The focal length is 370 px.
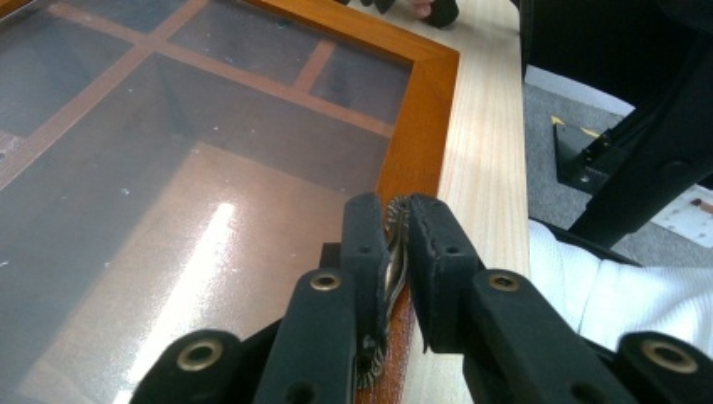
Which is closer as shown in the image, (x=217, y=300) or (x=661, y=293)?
(x=217, y=300)

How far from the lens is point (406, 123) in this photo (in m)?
0.16

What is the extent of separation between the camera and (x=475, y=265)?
7.6 centimetres

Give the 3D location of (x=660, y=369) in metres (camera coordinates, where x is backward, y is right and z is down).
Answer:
(-0.053, 0.045, 0.025)

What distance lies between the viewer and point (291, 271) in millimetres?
167

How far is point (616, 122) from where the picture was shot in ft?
5.61

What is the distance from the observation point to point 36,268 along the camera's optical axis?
5.55 inches

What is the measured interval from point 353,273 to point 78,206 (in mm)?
143

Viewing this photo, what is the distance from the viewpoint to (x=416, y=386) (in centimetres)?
15.6

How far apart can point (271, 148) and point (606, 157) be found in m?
1.55

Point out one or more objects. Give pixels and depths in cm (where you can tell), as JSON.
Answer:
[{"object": "glass-lidded brown wooden box", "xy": [421, 127]}, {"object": "pale wooden table", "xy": [483, 160], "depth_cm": 24.3}, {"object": "small brass-coloured metal latch", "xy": [390, 253]}]

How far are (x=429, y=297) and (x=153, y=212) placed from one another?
138 mm

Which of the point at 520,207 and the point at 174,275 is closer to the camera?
the point at 174,275

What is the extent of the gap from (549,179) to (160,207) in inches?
57.91

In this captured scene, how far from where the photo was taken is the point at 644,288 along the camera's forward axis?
274 mm

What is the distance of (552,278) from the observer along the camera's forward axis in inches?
10.49

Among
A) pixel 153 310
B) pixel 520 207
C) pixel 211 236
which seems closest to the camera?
pixel 153 310

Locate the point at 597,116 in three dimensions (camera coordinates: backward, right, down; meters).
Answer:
(-1.693, 1.126, -0.399)
